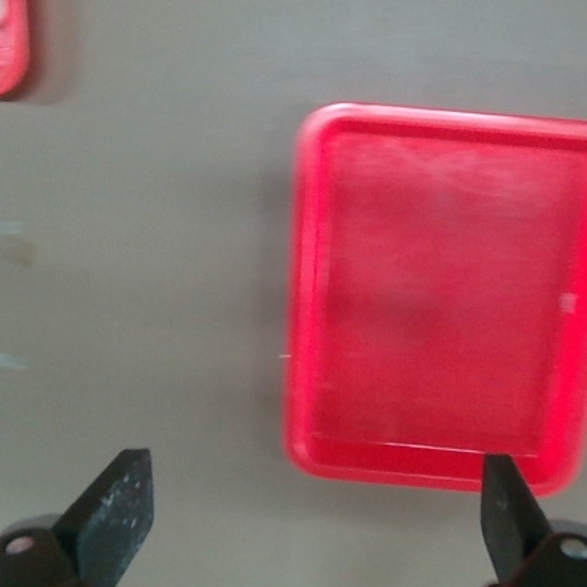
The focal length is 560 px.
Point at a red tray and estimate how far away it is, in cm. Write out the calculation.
Position in the image: (461, 237)
Endpoints: (443, 486), (472, 114)
Size in the image = √((472 − 443)² + (486 − 114)²) = 373 px
Actual size ≈ 32.8 cm
Depth = focal length × actual size ÷ size in the image = 560 × 32.8 ÷ 373 = 49.2 cm
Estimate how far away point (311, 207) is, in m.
0.456
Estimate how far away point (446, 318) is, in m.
0.504
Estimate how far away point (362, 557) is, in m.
0.572
